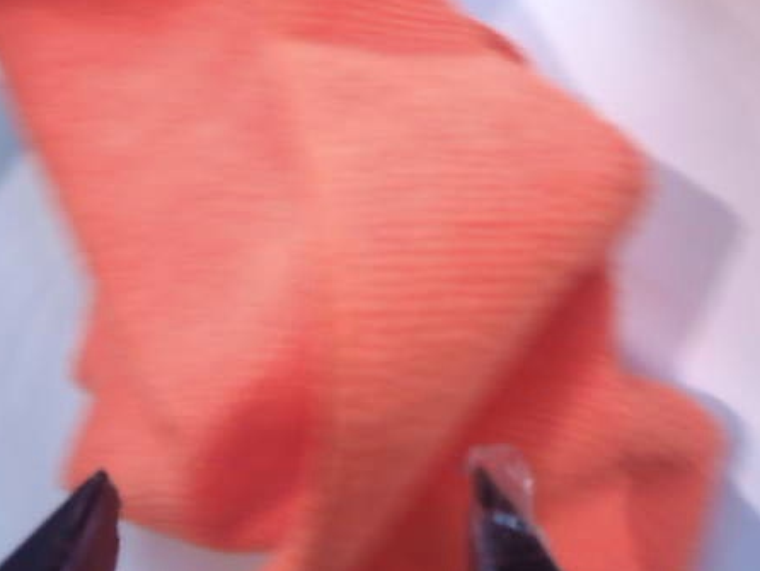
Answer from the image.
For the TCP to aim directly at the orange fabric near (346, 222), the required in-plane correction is 0.5 cm to the right and 1.3 cm up.
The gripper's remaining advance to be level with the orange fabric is 3.7 cm.
